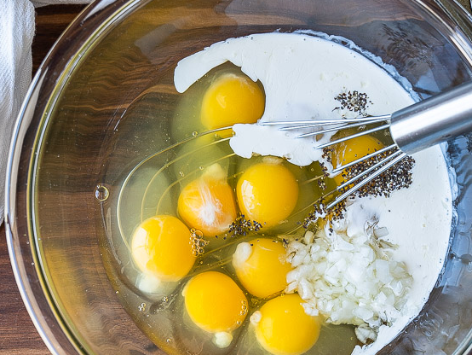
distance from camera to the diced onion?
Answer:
538 mm
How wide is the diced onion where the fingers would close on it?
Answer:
80 mm
